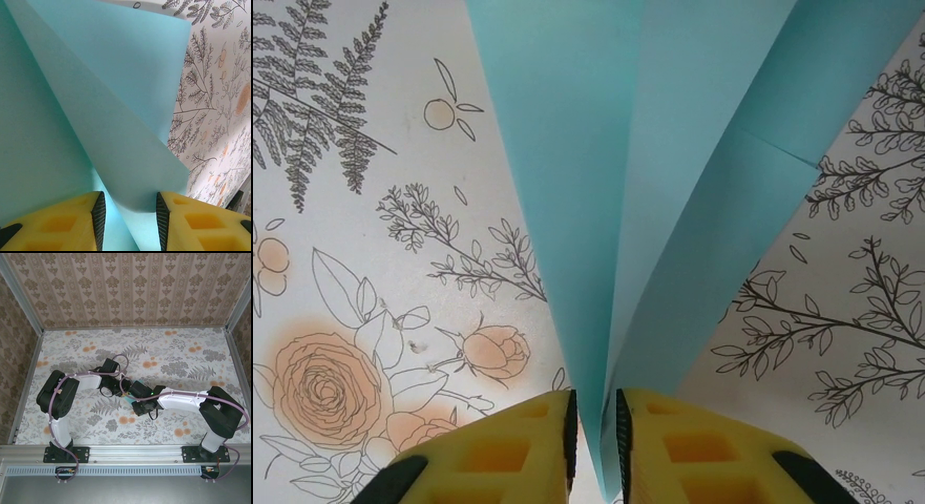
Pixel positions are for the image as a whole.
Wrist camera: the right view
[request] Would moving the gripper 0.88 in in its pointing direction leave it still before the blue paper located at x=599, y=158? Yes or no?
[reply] yes
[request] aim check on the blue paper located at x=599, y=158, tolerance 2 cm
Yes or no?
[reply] no
